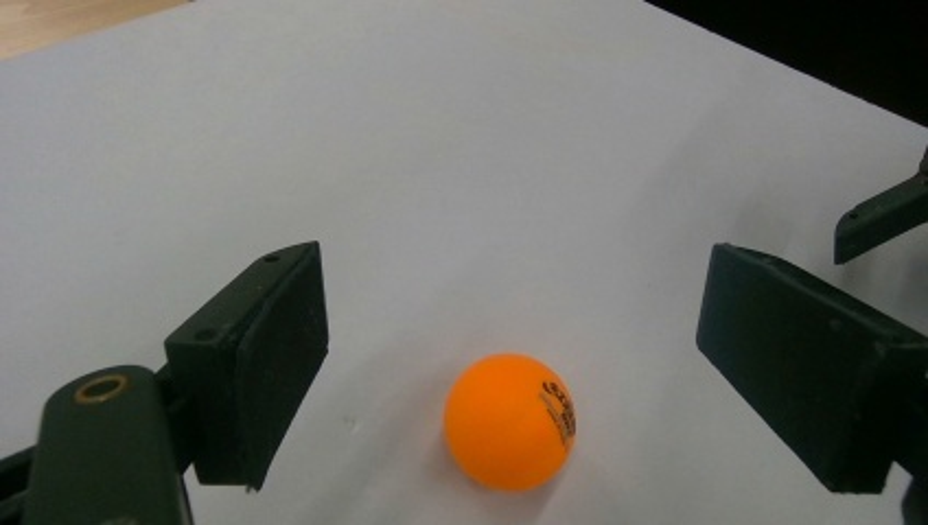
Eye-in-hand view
* **the orange ball width, estimated:** 0.04 m
* **the orange ball depth (from camera):** 0.13 m
